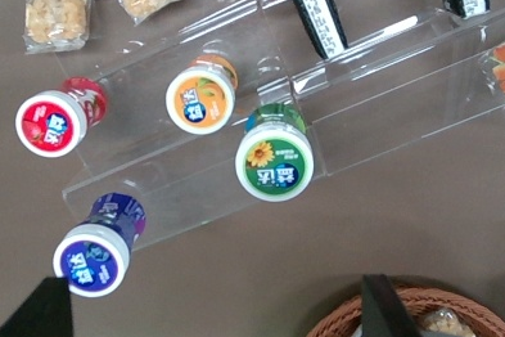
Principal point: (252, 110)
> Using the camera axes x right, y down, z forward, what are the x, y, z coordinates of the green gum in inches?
[0.6, 1.3, 13.6]
